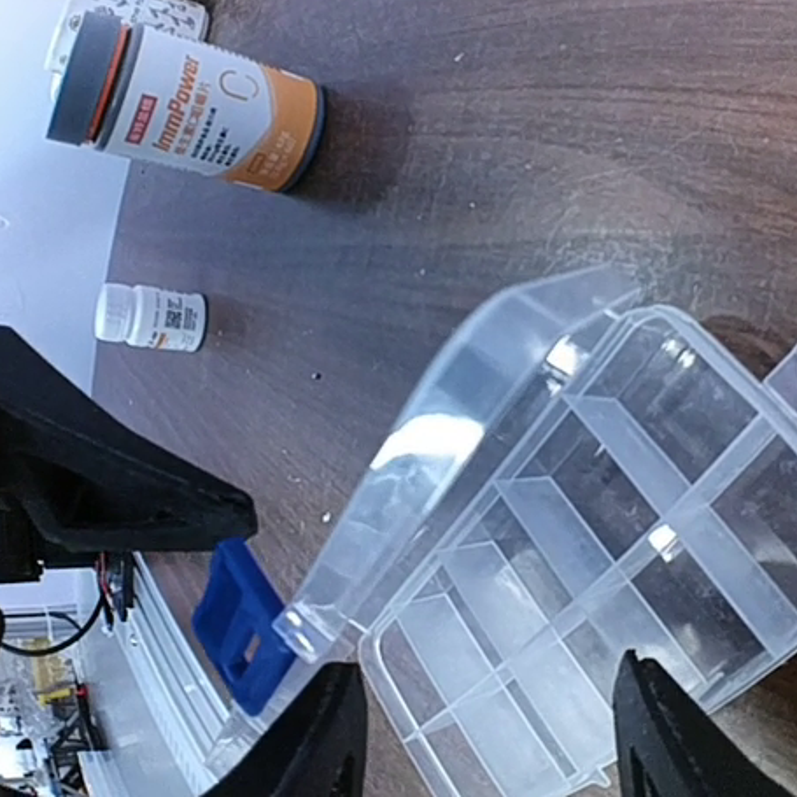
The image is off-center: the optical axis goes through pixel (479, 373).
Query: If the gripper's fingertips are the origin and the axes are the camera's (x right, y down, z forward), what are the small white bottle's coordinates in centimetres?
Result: (-17.5, -8.4, 18.0)
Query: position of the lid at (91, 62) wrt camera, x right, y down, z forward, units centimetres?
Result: (-13.2, -10.6, 15.3)
